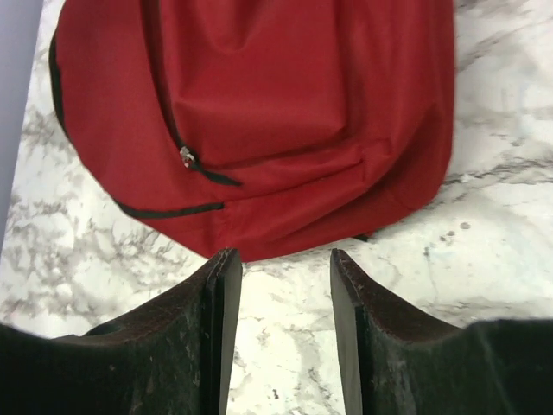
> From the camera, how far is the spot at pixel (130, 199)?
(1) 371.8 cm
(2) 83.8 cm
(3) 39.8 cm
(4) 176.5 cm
(3) 39.8 cm
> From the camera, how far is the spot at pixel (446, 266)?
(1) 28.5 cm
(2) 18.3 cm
(1) 28.5 cm
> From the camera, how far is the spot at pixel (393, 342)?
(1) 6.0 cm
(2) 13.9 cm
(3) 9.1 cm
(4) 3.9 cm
(1) 6.0 cm
